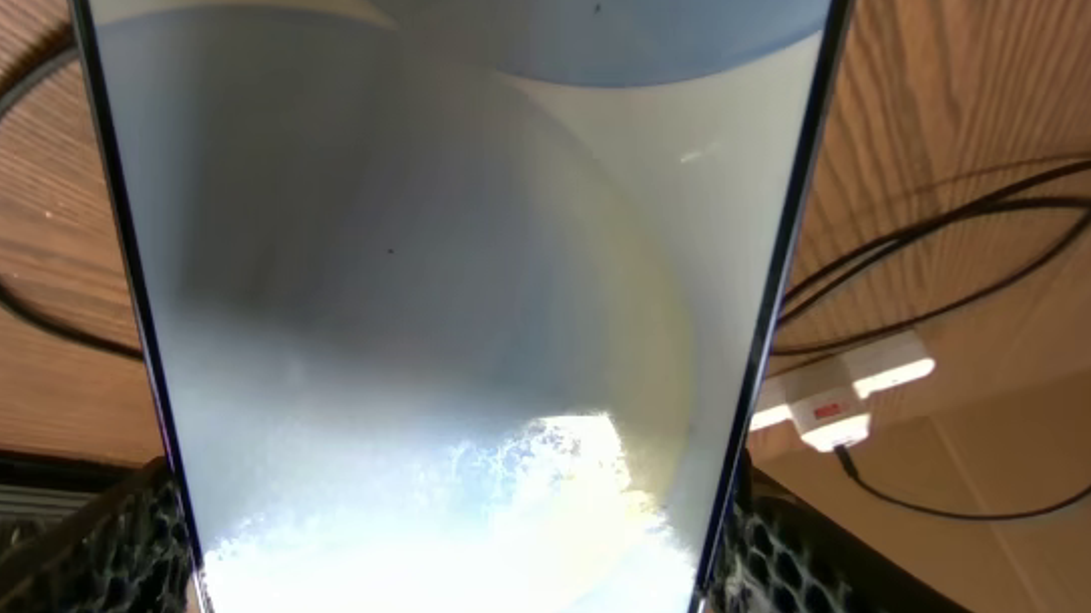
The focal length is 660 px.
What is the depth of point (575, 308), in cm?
7.6
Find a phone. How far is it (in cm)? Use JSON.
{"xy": [461, 109], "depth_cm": 6.7}
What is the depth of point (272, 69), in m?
0.066
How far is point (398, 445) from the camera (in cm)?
8.4
